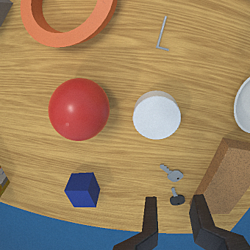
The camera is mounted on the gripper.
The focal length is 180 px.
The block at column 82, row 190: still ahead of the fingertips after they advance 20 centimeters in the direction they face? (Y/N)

N

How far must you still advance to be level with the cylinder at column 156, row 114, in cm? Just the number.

11.2

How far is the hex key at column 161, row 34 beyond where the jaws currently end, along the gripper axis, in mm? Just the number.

132

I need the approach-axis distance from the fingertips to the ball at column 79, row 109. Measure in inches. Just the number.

2.8

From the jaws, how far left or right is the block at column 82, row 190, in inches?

left 4.3

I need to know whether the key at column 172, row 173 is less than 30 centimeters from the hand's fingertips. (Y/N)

Y

